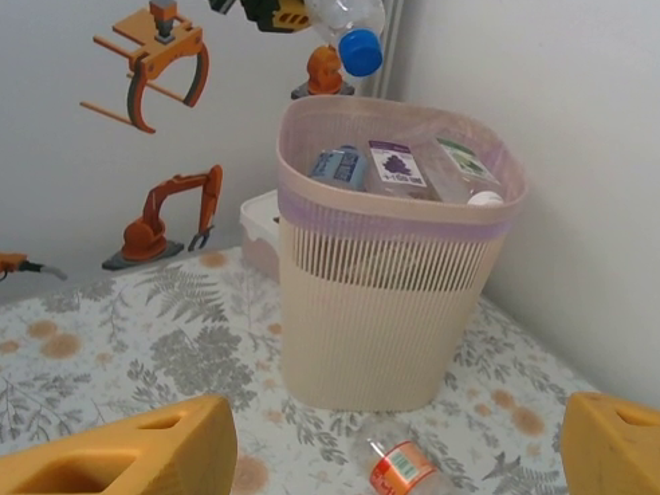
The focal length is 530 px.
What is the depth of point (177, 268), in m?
0.775
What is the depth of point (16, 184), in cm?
67.0
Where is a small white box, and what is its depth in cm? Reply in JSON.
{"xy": [262, 220], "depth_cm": 77.6}
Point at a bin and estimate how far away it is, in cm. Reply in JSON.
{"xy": [388, 271], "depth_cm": 49.2}
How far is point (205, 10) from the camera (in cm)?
70.7
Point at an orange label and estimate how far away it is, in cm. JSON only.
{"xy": [408, 478], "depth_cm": 49.7}
